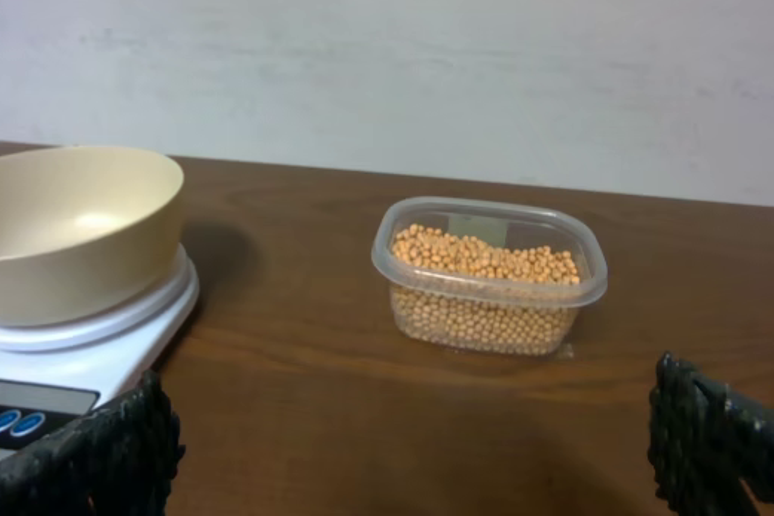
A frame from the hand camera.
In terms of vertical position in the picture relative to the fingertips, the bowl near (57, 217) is further up.
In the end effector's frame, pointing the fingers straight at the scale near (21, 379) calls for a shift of 0.223 m to the left and 0.116 m down.
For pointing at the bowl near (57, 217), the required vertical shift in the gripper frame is down.
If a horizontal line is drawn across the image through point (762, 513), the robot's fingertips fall above it.
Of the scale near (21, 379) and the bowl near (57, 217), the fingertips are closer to the scale.
